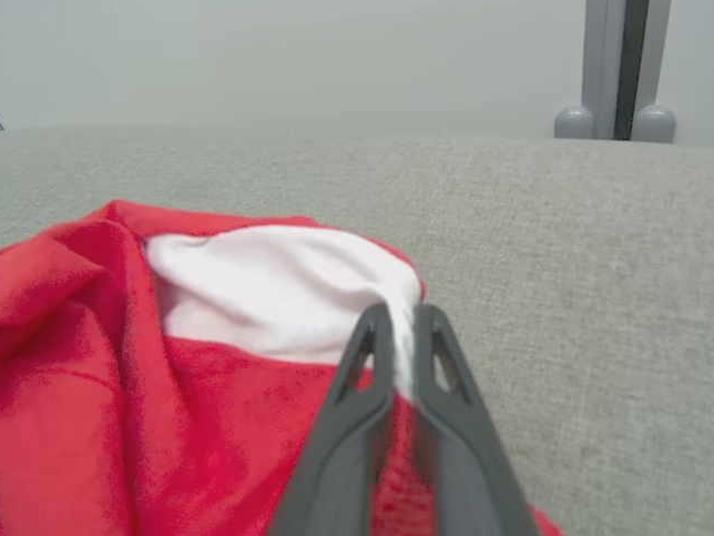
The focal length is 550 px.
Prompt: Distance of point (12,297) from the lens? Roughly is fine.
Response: about 122 mm

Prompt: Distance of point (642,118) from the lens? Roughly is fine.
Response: about 524 mm

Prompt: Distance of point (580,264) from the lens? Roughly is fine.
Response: about 201 mm

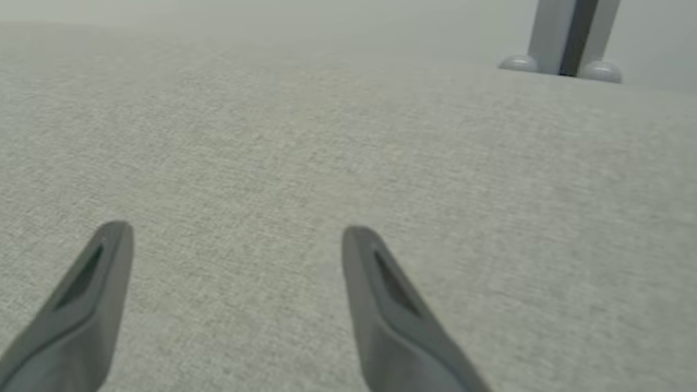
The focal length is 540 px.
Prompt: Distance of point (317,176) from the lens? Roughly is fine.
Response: about 243 mm

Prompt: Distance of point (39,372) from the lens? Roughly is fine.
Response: about 65 mm

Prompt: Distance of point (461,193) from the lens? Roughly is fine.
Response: about 233 mm

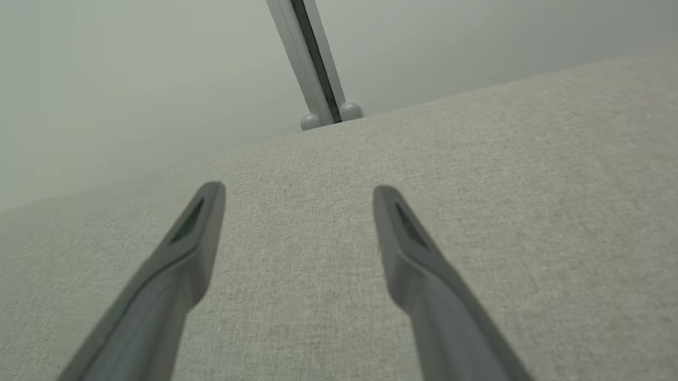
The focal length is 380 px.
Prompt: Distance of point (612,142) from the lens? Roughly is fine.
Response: about 250 mm

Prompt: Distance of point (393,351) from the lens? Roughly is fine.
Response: about 183 mm

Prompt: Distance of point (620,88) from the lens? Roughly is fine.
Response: about 301 mm

